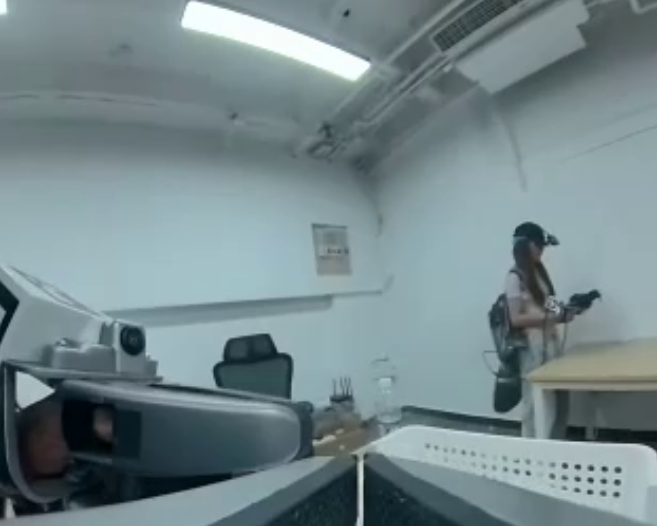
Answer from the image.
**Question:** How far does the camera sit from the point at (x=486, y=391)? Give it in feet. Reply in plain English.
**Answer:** It's roughly 8.4 feet from the lens.

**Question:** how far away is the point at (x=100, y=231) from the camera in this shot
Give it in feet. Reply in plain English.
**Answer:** Maybe 7.6 feet.

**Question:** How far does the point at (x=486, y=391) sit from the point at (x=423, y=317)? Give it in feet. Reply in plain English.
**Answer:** Straight line: 3.2 feet.

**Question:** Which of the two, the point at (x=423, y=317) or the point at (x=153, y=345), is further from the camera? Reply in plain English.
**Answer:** Farther: the point at (x=423, y=317)

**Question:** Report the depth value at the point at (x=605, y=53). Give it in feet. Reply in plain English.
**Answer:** Its depth is about 5.6 feet.

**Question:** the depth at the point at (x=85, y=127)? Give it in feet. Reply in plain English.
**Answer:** The depth is 7.9 feet.

